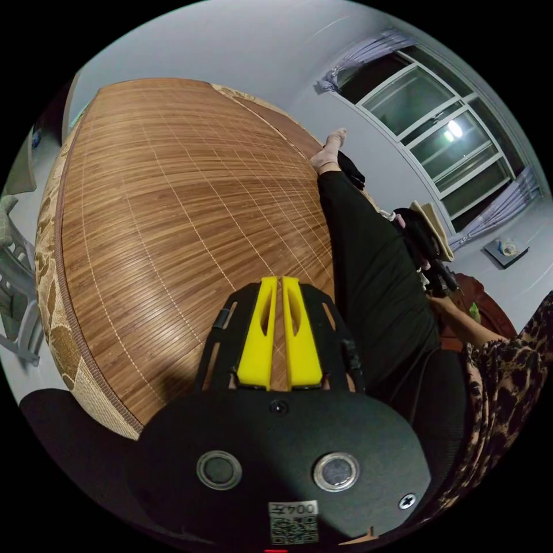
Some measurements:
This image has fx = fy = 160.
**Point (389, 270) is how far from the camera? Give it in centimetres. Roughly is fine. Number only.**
30

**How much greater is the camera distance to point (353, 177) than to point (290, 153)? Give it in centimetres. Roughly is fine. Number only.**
40

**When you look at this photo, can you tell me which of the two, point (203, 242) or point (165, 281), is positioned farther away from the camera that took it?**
point (203, 242)

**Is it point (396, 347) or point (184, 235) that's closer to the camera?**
point (184, 235)

